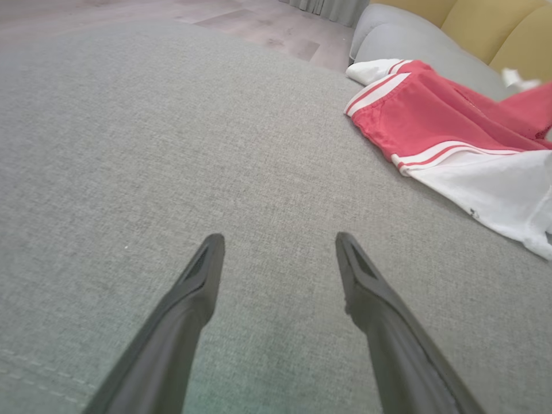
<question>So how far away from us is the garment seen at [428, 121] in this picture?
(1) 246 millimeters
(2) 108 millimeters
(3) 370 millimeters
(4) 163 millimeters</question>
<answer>(1) 246 millimeters</answer>
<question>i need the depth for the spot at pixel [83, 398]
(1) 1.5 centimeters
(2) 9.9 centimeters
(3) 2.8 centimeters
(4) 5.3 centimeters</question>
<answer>(2) 9.9 centimeters</answer>
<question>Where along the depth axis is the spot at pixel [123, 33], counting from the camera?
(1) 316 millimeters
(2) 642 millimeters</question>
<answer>(1) 316 millimeters</answer>
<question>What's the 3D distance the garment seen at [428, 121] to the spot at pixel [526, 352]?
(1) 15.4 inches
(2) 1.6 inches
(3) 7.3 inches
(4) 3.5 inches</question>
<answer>(3) 7.3 inches</answer>
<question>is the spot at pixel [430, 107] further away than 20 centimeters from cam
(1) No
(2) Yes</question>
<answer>(2) Yes</answer>
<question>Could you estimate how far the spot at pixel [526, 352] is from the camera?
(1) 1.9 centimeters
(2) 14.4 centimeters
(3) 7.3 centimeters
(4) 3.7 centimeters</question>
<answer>(2) 14.4 centimeters</answer>
